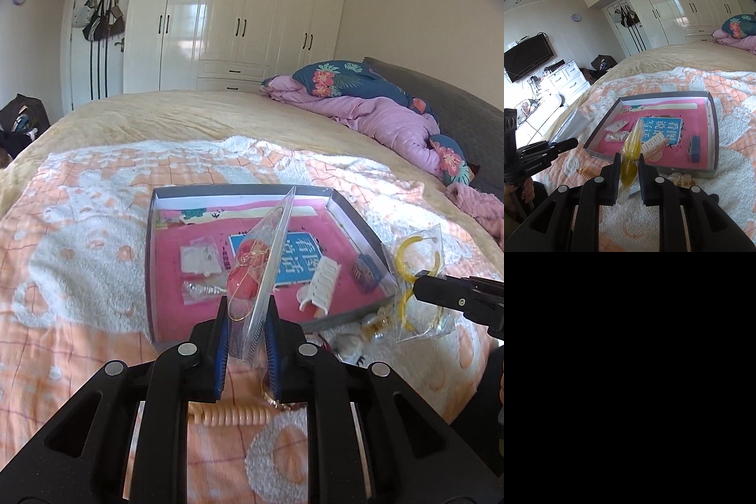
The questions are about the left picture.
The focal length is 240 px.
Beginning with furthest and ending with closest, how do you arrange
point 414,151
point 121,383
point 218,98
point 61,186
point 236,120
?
point 218,98
point 414,151
point 236,120
point 61,186
point 121,383

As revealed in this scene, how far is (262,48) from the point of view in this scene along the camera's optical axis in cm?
187.5

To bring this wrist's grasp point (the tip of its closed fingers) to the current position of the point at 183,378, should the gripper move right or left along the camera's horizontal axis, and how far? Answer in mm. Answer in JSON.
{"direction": "left", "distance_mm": 19}

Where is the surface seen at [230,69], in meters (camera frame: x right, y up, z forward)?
(-0.224, 1.938, 1.986)

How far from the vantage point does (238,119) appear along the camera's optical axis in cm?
80.8

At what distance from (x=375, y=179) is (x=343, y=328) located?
1.461 feet

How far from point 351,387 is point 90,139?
2.585 ft

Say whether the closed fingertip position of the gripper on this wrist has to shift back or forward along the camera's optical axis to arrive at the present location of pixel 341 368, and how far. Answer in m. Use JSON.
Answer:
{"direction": "back", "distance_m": 0.061}

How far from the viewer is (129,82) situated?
176.3 cm

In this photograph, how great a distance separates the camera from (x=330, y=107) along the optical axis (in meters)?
1.159

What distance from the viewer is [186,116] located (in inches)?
29.83

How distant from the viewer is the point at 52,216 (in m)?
0.282

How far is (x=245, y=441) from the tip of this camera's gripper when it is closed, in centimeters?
11.9

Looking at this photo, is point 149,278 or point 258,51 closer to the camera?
point 149,278

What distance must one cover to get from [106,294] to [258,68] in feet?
9.012

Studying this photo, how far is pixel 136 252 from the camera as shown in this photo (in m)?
0.270

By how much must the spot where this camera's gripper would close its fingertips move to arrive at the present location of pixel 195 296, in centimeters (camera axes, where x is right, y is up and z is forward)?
(-5.1, -1.1, 9.2)

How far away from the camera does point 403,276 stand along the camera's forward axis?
0.505 feet

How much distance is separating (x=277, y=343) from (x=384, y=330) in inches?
8.10

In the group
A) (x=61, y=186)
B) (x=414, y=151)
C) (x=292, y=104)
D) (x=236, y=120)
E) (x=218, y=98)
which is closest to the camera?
(x=61, y=186)

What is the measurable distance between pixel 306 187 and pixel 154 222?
245 millimetres

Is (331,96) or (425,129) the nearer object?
(425,129)

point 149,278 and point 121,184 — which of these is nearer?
point 149,278

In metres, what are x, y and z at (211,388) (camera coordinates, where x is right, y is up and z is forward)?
(-0.013, -0.044, 0.067)

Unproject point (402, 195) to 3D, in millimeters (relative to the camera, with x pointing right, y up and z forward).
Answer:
(389, 145, 515)

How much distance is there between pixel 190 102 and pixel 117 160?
28.87 inches

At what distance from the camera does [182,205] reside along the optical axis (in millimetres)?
336
